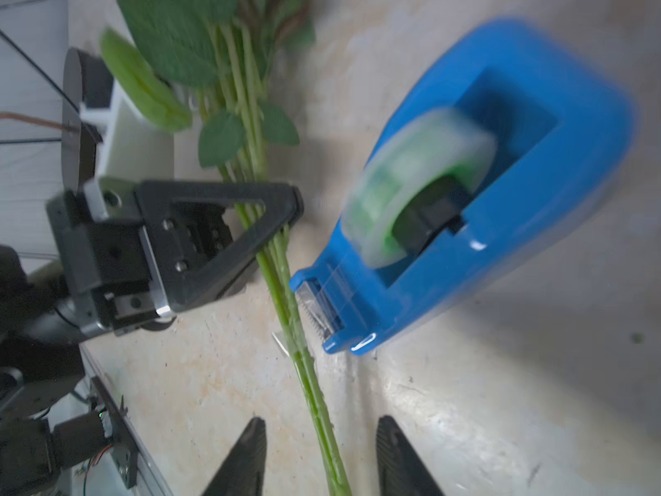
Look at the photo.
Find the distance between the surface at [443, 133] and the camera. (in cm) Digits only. 7.4
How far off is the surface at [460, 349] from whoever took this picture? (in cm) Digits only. 12.1
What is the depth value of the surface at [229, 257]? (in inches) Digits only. 5.3
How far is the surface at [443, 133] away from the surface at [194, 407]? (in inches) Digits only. 12.7
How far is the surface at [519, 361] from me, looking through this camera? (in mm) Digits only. 109
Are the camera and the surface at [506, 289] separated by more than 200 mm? no
